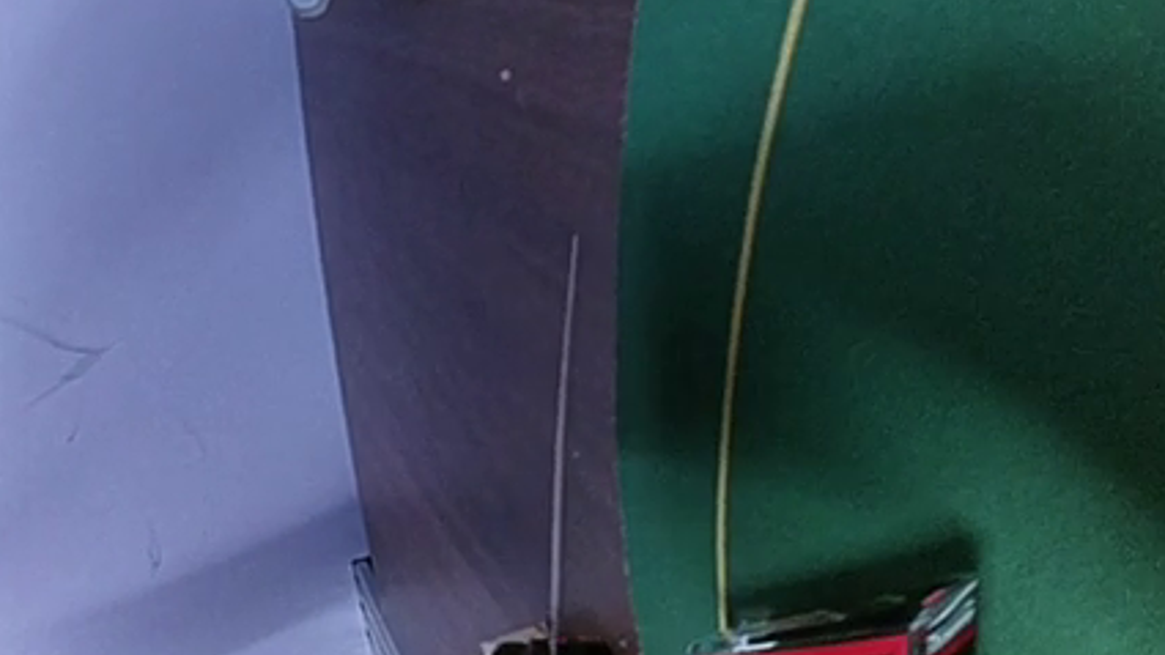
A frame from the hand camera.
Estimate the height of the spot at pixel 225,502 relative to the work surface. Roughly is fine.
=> ~8 cm
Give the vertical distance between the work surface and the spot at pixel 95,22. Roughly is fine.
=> ~10 cm
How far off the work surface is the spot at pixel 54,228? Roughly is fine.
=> ~15 cm
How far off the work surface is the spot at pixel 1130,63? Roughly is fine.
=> ~0 cm
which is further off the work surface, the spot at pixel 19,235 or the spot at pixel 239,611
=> The spot at pixel 19,235
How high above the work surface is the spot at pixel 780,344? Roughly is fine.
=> ~0 cm
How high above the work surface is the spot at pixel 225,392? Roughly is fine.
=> ~6 cm
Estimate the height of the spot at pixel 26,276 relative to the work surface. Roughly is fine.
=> ~17 cm
